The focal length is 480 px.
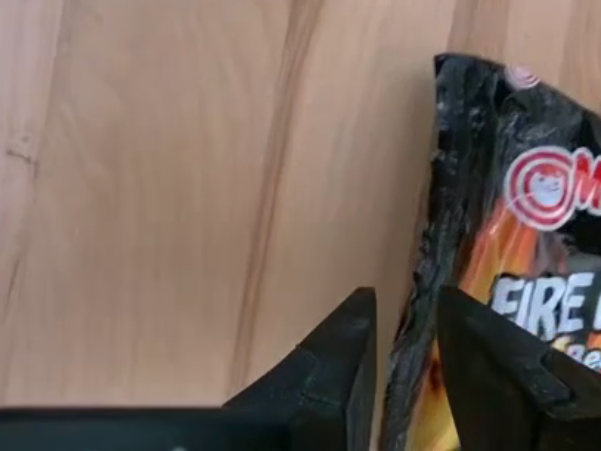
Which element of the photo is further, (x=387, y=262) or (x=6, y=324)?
(x=387, y=262)

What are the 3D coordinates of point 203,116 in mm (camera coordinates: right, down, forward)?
(-22, -25, 115)

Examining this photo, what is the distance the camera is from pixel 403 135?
5.23 inches

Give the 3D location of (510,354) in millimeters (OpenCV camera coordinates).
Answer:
(32, 20, 69)

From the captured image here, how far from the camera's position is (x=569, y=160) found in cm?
12.2

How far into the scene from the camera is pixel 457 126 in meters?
0.12

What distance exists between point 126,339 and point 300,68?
0.251ft

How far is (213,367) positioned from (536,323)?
8.6cm

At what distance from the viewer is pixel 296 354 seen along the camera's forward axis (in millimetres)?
74

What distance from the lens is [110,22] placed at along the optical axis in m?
0.11

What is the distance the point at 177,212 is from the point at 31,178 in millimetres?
29

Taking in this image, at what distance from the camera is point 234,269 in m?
0.12

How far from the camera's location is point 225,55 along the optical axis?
115mm

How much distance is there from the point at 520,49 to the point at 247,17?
0.09 meters

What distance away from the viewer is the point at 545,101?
121mm

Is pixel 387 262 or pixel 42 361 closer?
pixel 42 361

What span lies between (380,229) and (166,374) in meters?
0.07

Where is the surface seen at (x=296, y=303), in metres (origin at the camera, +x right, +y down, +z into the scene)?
(-0.001, 0.021, 0.127)

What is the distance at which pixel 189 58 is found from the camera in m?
0.11

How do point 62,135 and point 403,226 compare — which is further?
point 403,226

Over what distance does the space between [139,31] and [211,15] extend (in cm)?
1.6
